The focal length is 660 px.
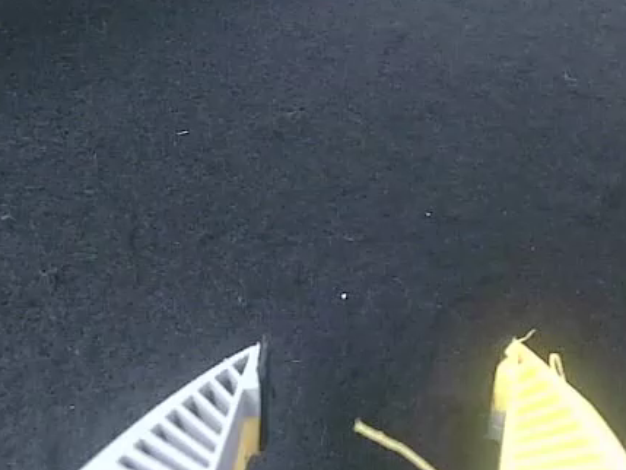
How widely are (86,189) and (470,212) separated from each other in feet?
0.481

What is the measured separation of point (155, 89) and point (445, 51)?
13.5 cm

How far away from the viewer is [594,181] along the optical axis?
26.5 centimetres

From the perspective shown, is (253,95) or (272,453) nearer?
(272,453)

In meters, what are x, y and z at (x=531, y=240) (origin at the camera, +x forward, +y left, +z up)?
(0.246, -0.082, -0.002)

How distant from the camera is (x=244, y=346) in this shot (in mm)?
215

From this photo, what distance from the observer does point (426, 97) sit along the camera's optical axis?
11.64 inches

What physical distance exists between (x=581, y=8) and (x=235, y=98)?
187 mm

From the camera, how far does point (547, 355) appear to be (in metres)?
0.215

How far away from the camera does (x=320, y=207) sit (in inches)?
9.98

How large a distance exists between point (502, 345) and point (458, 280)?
0.093 ft

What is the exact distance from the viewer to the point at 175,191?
0.257 metres

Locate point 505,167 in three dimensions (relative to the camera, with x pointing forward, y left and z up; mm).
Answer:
(270, -79, 28)

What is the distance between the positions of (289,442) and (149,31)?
21.3 cm

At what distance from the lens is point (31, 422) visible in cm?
19.8

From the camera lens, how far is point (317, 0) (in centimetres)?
34.1

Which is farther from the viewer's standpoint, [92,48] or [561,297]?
[92,48]

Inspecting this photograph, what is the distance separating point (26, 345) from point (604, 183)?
0.222 meters

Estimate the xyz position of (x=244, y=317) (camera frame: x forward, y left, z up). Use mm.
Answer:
(222, 23, -28)

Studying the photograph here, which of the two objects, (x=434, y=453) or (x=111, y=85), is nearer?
(x=434, y=453)

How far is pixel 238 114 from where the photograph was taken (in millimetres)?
285
